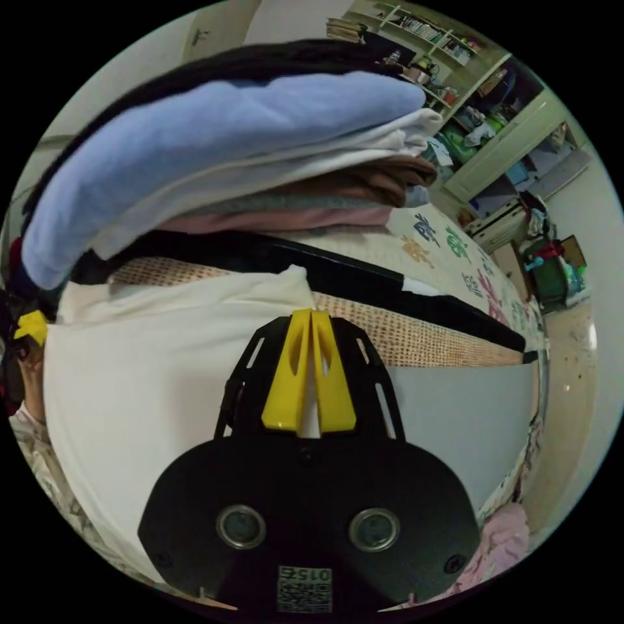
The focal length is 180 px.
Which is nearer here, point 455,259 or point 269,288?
point 269,288

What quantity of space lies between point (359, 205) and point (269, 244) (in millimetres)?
158

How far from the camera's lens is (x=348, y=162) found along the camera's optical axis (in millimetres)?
151

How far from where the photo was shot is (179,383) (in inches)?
6.25

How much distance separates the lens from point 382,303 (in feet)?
1.035

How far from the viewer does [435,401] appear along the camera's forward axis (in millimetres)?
270

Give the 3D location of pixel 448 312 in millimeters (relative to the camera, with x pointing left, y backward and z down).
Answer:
(-332, -362, -11)

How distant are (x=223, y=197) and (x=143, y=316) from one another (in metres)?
0.160

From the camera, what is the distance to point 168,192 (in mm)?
117

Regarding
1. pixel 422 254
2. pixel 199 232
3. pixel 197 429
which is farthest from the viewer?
pixel 422 254

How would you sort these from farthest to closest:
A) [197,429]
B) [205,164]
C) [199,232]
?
[199,232] → [197,429] → [205,164]

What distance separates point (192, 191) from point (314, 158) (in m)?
0.124

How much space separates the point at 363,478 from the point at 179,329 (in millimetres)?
208

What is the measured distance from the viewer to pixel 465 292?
41.3 centimetres

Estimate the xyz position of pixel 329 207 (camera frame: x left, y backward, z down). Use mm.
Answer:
(-33, -251, -168)

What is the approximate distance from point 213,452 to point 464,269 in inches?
28.15

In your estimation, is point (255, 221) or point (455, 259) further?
point (455, 259)

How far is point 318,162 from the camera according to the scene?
0.148 m

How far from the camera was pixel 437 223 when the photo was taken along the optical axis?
497 mm

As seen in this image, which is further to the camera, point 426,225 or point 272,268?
point 426,225

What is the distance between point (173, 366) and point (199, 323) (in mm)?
56

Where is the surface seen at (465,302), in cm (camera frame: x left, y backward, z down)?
(-42.4, -38.6, -3.9)

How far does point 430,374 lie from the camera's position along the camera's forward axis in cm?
28.6
